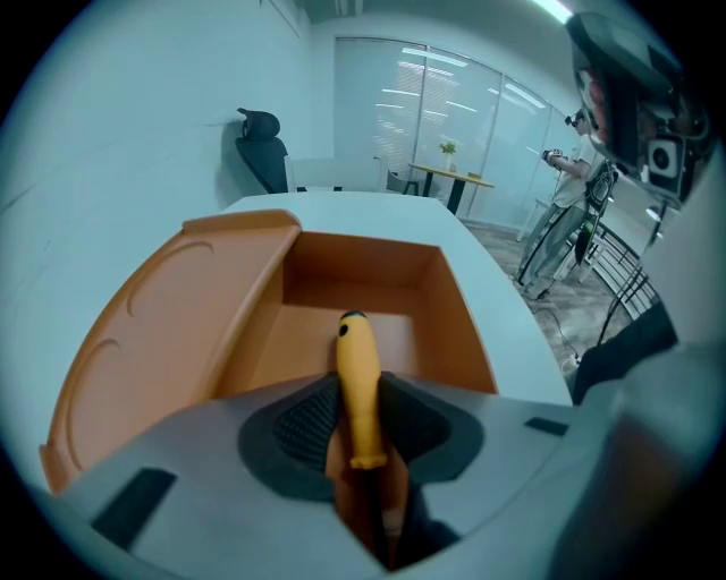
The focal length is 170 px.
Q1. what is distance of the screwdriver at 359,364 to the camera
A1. 10.0 centimeters

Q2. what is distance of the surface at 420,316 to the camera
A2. 15.0 centimeters

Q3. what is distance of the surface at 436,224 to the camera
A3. 31.0 centimeters

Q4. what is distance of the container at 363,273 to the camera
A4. 16.1 centimeters

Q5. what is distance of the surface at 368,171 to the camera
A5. 50.6 centimeters

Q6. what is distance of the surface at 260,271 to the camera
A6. 9.6 centimeters

